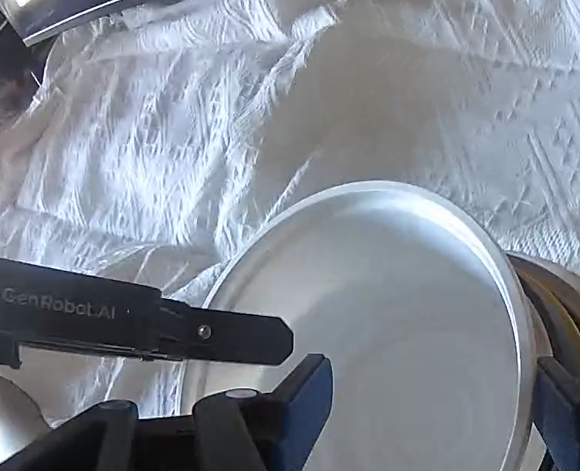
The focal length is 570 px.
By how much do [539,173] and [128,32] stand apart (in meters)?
0.524

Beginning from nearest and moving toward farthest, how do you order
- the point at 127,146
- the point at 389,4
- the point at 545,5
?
the point at 545,5 < the point at 389,4 < the point at 127,146

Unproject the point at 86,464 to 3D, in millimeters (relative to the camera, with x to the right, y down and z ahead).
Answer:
(-32, 34, 80)

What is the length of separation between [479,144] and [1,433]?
45.2cm

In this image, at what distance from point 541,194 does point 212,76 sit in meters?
0.309

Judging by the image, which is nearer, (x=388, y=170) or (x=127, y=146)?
(x=388, y=170)

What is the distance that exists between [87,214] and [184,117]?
16.3 centimetres

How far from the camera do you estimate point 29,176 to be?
71.0 cm

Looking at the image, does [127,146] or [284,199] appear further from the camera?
[127,146]

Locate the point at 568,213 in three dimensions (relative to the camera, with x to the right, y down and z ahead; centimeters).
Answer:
(15.8, -1.3, 30.5)

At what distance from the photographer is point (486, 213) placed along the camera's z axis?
33.8cm

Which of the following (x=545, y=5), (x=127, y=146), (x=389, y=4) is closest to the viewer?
(x=545, y=5)

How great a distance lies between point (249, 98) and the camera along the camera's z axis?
17.85 inches

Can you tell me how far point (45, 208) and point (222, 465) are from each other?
25.60 inches

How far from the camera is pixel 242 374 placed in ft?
0.627

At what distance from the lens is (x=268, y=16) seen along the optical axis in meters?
0.468

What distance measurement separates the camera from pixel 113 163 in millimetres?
575

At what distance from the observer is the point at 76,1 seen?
2.365ft

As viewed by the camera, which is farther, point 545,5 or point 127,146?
point 127,146

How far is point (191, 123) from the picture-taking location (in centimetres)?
50.3

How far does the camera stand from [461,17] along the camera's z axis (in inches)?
15.38

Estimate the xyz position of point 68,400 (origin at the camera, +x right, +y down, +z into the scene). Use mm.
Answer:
(-200, 140, 469)

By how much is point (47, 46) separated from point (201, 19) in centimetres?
53.0
